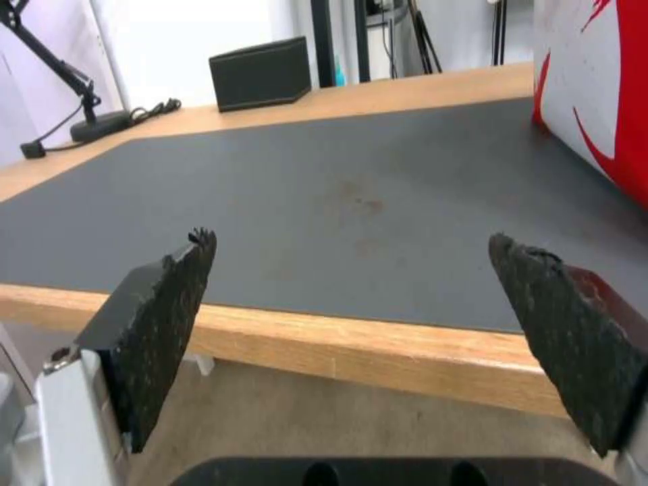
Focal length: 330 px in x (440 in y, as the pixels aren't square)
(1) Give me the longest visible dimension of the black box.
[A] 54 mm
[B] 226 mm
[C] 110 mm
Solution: [B] 226 mm
